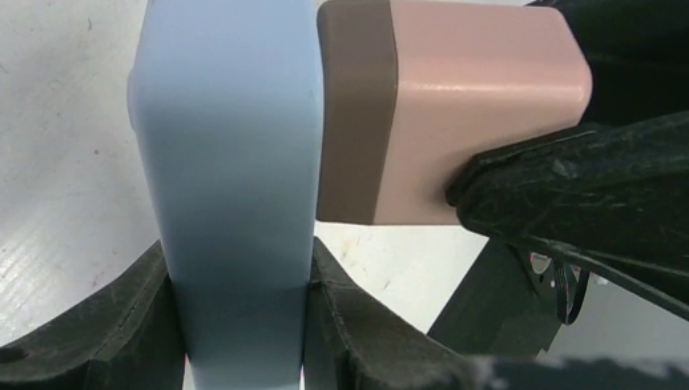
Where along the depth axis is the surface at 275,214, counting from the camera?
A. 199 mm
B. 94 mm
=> B. 94 mm
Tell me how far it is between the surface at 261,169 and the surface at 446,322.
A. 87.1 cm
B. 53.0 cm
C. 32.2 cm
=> C. 32.2 cm
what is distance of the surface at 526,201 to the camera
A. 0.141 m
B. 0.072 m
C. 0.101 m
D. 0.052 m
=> C. 0.101 m
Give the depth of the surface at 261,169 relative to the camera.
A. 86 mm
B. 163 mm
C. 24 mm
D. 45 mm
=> A. 86 mm
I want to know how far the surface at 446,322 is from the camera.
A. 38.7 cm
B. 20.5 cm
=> A. 38.7 cm
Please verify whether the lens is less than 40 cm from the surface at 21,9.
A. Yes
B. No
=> A. Yes
